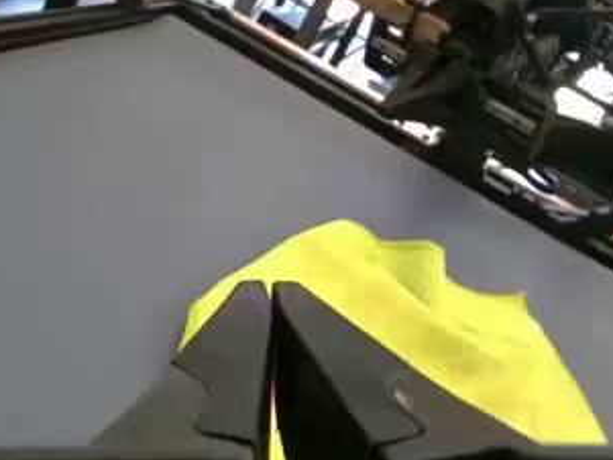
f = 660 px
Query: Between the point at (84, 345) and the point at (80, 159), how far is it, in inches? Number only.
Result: 6.1
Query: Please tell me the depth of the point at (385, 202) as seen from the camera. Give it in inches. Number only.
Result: 23.1
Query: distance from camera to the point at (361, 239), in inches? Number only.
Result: 18.3
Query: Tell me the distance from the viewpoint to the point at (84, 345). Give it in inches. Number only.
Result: 10.9
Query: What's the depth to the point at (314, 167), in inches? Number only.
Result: 22.5
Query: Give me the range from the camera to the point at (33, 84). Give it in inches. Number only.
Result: 17.2
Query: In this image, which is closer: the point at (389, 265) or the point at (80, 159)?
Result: point at (80, 159)
